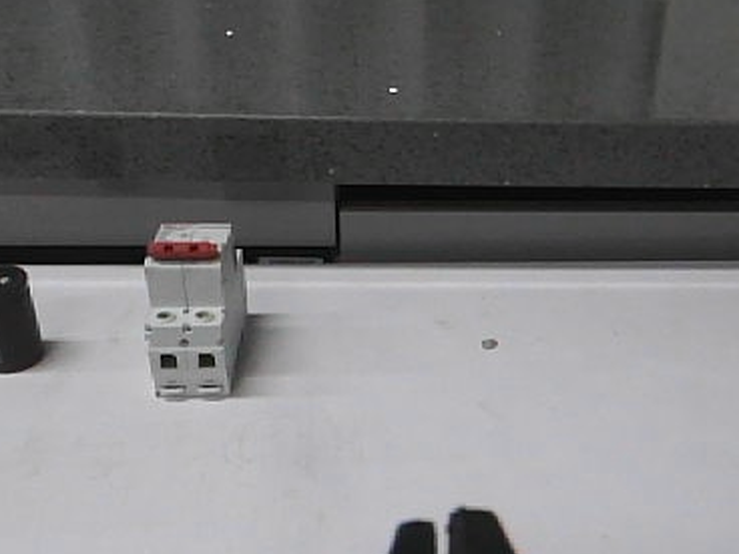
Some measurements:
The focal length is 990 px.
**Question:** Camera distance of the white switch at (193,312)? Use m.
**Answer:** Its depth is about 0.472 m.

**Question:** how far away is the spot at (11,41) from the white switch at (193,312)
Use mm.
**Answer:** Close to 292 mm.

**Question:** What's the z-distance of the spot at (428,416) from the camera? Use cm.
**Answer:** Roughly 46.8 cm.

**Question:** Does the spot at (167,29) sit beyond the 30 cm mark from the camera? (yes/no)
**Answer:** Yes.

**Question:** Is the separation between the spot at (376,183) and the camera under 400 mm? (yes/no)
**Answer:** No.

